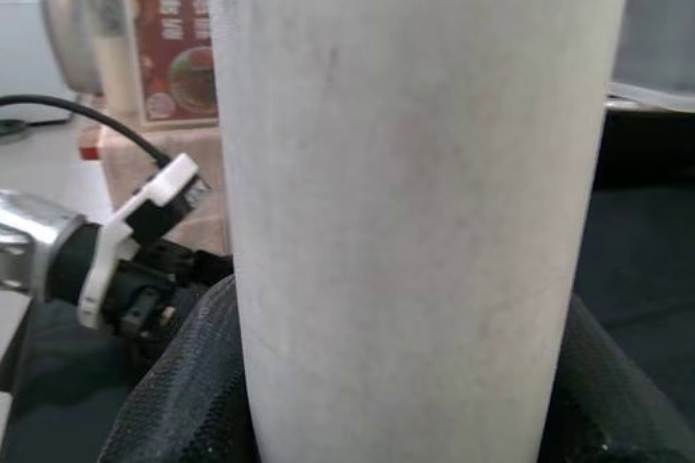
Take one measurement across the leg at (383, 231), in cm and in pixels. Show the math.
Actual span ≈ 3.7 cm
Edges: (231, 231), (582, 231)
Apparent span = 582 - 231 = 351 px
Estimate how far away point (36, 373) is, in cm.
29.5
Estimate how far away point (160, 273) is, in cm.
30.6
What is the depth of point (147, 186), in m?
0.279
